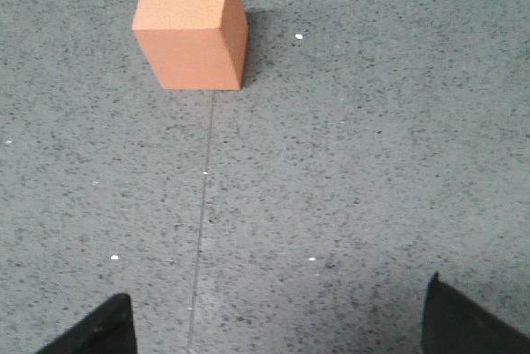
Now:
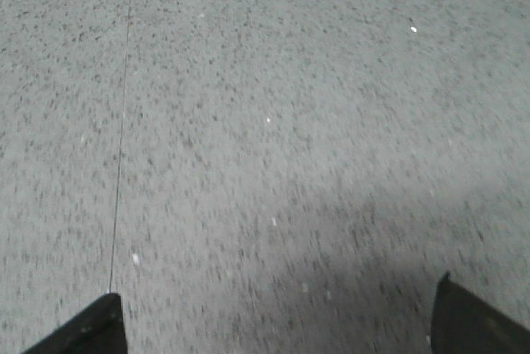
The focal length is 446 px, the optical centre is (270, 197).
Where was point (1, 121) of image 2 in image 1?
[125, 48]
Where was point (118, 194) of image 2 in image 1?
[215, 100]
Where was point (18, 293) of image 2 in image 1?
[135, 169]
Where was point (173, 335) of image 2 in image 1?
[257, 203]
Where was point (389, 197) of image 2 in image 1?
[446, 102]
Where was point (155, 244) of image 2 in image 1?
[243, 136]
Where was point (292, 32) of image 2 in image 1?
out of view
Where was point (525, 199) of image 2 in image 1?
out of view
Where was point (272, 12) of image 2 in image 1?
out of view
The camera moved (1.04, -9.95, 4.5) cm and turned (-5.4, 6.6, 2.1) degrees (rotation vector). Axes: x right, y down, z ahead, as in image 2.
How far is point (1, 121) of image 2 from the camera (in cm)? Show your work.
In image 1: (125, 48)
Lens distortion: small
Corrected for the turn = (125, 48) rotated by (5.4, -6.6, -2.1) degrees = (52, -2)
Disparity in y = -2 - 121 = -123 px
Pixels from centre = -2 - 197 = -199 px
Depth = (focal length × move down - pixels from centre × move ahead) / disparity = (446 × (-9.95) - (-199) × 4.5) / (-123) = (-4437.7 - (-895.5)) / (-123) = -3542.2 / (-123) = 28.8 cm
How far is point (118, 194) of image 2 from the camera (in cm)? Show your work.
In image 1: (215, 100)
Lens distortion: small
Corrected for the turn = (215, 100) rotated by (5.4, -6.6, -2.1) degrees = (155, 55)
Disparity in y = 55 - 194 = -139 px
Pixels from centre = 55 - 197 = -142 px
Depth = (focal length × move down - pixels from centre × move ahead) / disparity = (446 × (-9.95) - (-142) × 4.5) / (-139) = (-4437.7 - (-639)) / (-139) = -3798.7 / (-139) = 27.3 cm
